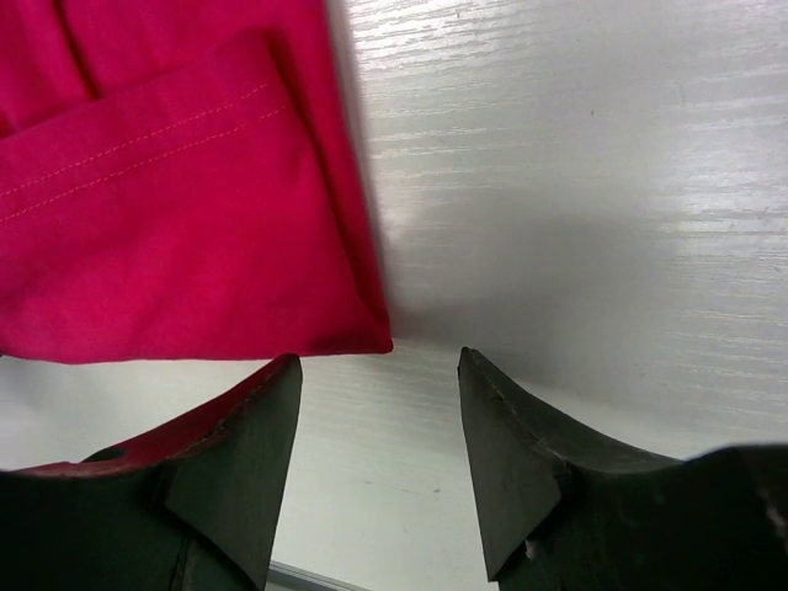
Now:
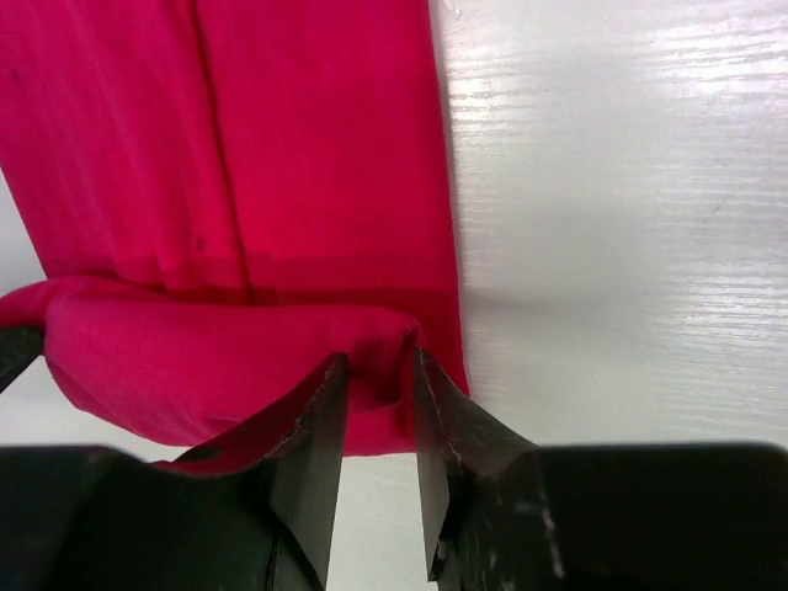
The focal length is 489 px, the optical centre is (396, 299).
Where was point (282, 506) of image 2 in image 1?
on the gripper
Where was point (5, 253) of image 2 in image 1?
out of view
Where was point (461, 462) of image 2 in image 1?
on the gripper
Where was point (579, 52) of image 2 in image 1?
out of view
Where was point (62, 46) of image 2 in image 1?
out of view
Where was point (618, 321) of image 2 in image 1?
out of view
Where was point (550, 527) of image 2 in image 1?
on the gripper
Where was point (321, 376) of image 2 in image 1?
on the gripper
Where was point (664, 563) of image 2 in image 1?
on the gripper
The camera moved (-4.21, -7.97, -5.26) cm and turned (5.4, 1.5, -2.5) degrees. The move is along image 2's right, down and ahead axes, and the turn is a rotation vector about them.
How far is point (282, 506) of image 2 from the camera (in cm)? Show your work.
Match in image 1: it moves with the camera, so can't triangulate
Estimated depth ≈ 6.8 cm
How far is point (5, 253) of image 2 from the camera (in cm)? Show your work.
Match in image 1: out of view, so can't triangulate
Estimated depth ≈ 26.0 cm
